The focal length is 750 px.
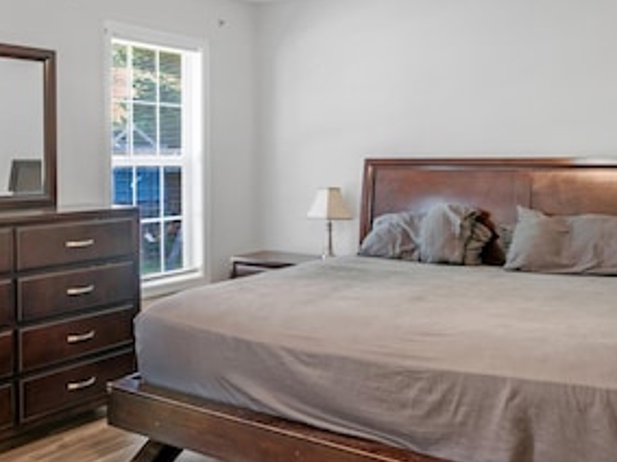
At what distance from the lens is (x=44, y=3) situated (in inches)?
151

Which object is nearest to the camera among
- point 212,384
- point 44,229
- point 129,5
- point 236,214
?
point 212,384

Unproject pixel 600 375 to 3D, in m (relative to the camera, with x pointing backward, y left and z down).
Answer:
(-2.19, -0.78, 0.38)

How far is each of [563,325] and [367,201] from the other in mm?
2381

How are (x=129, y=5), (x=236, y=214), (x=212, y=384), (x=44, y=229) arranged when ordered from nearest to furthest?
(x=212, y=384) < (x=44, y=229) < (x=129, y=5) < (x=236, y=214)

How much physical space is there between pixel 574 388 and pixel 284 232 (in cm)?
350

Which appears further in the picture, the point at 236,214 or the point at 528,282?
the point at 236,214

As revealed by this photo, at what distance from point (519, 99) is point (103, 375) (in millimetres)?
2831

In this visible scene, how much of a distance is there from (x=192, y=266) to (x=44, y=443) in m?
1.84

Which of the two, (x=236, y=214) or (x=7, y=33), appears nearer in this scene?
(x=7, y=33)

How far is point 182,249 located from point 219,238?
12.7 inches

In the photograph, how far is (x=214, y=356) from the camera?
2.81m

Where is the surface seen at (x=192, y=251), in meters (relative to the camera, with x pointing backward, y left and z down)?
(-5.11, 0.80, 0.14)

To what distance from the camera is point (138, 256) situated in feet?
12.8

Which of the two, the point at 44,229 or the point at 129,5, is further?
the point at 129,5

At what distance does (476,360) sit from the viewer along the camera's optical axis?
236cm

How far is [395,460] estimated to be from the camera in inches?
94.4

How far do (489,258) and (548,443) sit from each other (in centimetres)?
223

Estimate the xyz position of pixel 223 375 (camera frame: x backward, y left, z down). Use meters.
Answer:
(-2.79, 0.32, 0.52)

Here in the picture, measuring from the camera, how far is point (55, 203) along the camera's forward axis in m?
3.95

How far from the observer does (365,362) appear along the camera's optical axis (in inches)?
97.4

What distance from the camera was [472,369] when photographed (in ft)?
7.63

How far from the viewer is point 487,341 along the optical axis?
2483mm
